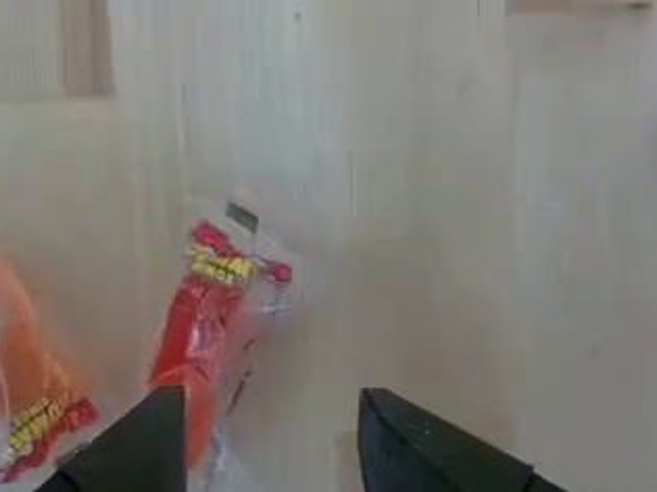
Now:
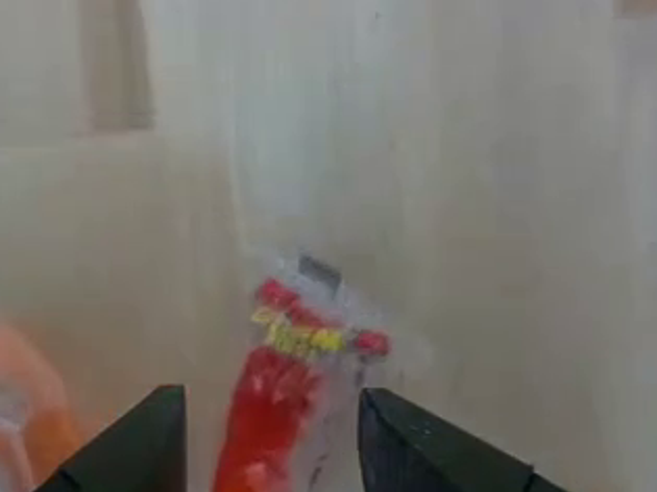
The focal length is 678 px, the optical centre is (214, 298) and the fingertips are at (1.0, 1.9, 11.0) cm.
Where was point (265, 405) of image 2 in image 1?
[192, 319]
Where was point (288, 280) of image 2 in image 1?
[218, 222]
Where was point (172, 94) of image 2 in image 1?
[129, 71]
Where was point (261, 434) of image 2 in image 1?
[189, 342]
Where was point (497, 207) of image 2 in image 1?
[400, 172]
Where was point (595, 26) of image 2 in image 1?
[489, 24]
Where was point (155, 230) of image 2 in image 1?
[112, 179]
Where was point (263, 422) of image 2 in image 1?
[191, 332]
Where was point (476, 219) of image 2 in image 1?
[381, 181]
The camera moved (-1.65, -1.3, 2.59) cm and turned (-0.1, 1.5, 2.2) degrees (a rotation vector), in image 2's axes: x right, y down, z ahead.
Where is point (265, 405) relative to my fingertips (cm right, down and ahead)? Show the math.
Match in image 1: (192, 319)
Lens distortion: small
With the camera's turn undone = (192, 319) rotated by (0.1, -1.5, -2.2) degrees = (175, 319)
Disparity in x = 175 - 265 = -90 px
Pixels from centre = 175 - 214 = -39 px
Depth = (focal length * move right - pixels from centre * move ahead) / disparity = (678 * (-1.65) - (-39) * 2.59) / (-90) = (-1118.7 - (-101.01)) / (-90) = -1017.69 / (-90) = 11.3 cm
Right of the camera = (x - centre x) * depth / focal length = (265 - 214) * 11.3 / 678 = 0.9 cm
Down from the camera = (y - centre y) * depth / focal length = (405 - 298) * 11.3 / 678 = 1.8 cm
From the fingertips = (right, down, depth) - fingertips = (0.9, 1.8, 11.3) - (1.0, 1.9, 11.0) = (-0.1, -0.1, 0.3) cm
If I closed now, would that point be between the fingertips? yes
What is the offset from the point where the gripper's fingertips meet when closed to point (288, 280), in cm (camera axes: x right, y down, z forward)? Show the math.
Match in image 1: (218, 222)
Lens distortion: small
With the camera's turn undone = (218, 222) rotated by (0.1, -1.5, -2.2) degrees = (197, 221)
Disparity in x = 197 - 288 = -91 px
Pixels from centre = 197 - 214 = -17 px
Depth = (focal length * move right - pixels from centre * move ahead) / disparity = (678 * (-1.65) - (-17) * 2.59) / (-91) = (-1118.7 - (-44.03)) / (-91) = -1074.67 / (-91) = 11.8 cm
Right of the camera = (x - centre x) * depth / focal length = (288 - 214) * 11.8 / 678 = 1.3 cm
Down from the camera = (y - centre y) * depth / focal length = (280 - 298) * 11.8 / 678 = -0.3 cm
From the fingertips = (right, down, depth) - fingertips = (1.3, -0.3, 11.8) - (1.0, 1.9, 11.0) = (0.3, -2.2, 0.8) cm
If I closed now, would that point be between the fingertips? no
